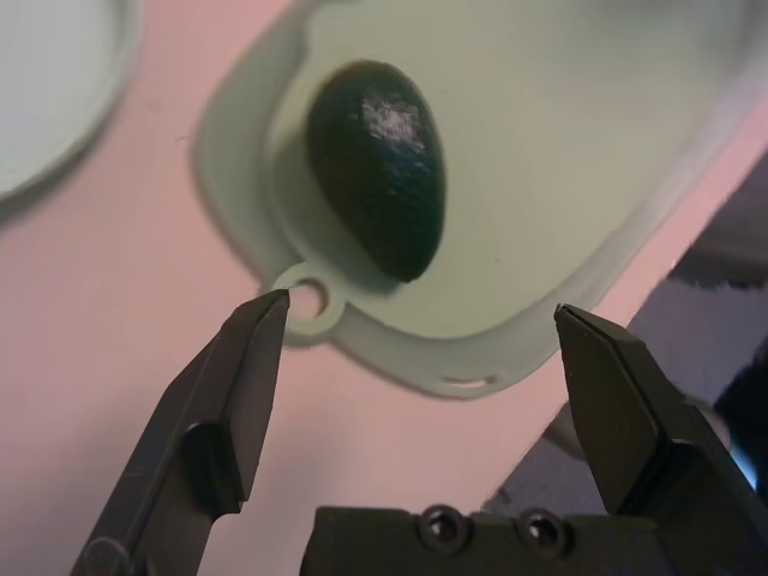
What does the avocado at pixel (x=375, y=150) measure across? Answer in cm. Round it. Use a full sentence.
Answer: To grasp the avocado at pixel (x=375, y=150), the gripper must open about 6 centimetres.
